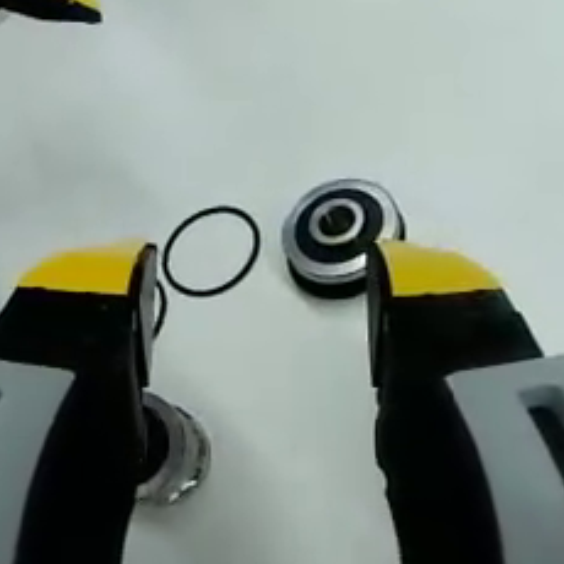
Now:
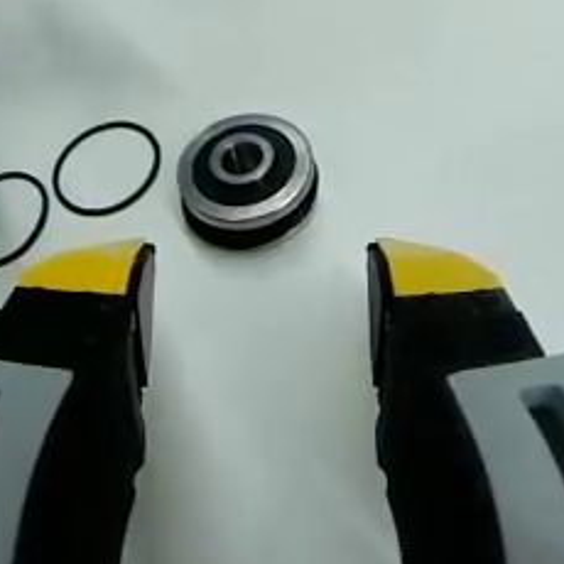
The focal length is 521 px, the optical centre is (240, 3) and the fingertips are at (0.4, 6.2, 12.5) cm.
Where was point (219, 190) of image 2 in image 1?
[321, 251]
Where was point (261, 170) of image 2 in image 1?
[355, 228]
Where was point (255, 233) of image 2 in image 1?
[356, 283]
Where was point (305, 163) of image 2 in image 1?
[391, 215]
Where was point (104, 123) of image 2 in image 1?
[200, 211]
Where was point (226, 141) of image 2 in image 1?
[320, 207]
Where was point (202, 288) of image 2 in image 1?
[319, 335]
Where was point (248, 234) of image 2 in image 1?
[350, 284]
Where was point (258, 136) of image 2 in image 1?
[348, 199]
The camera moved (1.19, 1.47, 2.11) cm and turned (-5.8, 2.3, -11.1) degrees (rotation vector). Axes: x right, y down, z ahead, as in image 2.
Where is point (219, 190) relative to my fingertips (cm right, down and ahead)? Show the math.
In image 1: (321, 251)
Lens distortion: too large to triangulate
Depth ≈ 14.2 cm
Right of the camera ≈ -0.6 cm
Down from the camera ≈ 5.3 cm
From the fingertips = (right, down, depth) - fingertips = (-0.6, 5.3, 14.2) - (0.4, 6.2, 12.5) = (-1.0, -0.9, 1.7) cm
Would closing now pinch that exact spot? no
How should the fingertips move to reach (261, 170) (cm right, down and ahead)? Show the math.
In image 1: (355, 228)
Lens distortion: too large to triangulate
Depth ≈ 14.3 cm
Right of the camera ≈ 0.6 cm
Down from the camera ≈ 4.8 cm
From the fingertips = (right, down, depth) - fingertips = (0.6, 4.8, 14.3) - (0.4, 6.2, 12.5) = (0.2, -1.4, 1.8) cm
Would closing now pinch that exact spot? no
